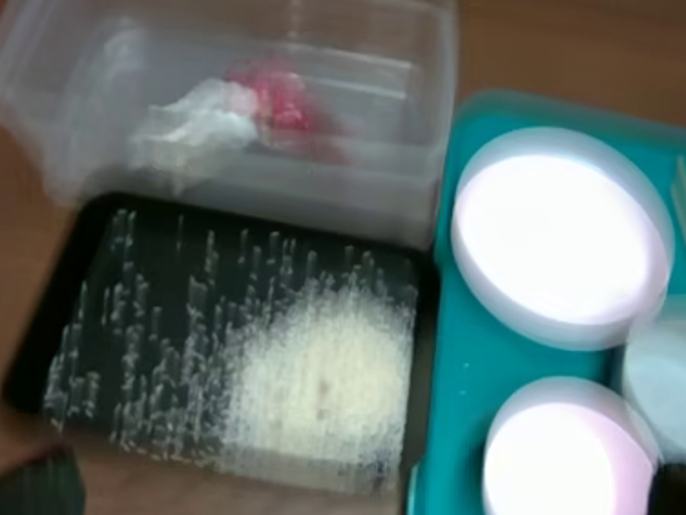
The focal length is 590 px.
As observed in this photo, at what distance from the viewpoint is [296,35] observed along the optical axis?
0.53 m

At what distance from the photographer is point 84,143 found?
405 mm

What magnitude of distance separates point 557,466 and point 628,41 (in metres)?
0.48

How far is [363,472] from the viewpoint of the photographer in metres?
0.40

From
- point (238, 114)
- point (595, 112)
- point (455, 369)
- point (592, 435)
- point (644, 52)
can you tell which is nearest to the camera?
point (592, 435)

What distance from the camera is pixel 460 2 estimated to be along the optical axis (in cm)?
64.1

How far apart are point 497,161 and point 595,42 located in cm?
24.1

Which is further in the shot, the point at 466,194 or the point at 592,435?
the point at 466,194

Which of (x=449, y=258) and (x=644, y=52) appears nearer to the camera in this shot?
(x=449, y=258)

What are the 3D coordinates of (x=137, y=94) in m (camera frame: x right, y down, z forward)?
(-0.182, -0.145, 0.539)

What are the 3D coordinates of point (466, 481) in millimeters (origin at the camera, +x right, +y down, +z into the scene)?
(86, 156, 407)

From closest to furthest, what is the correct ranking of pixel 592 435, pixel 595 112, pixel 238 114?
pixel 592 435 < pixel 238 114 < pixel 595 112

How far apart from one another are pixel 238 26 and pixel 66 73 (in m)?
0.15

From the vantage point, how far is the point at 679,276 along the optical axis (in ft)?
1.65

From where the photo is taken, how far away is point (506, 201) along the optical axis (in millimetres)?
510

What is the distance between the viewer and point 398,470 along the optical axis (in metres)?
0.40

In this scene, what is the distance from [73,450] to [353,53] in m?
0.39

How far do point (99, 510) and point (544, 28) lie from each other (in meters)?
0.62

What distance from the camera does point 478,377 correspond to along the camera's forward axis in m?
0.44

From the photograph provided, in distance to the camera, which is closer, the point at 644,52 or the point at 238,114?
the point at 238,114

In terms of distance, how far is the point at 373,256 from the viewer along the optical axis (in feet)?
1.55

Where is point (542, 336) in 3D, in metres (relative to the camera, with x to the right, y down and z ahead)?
(0.157, 0.062, 0.457)

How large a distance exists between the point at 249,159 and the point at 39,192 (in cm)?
20.0
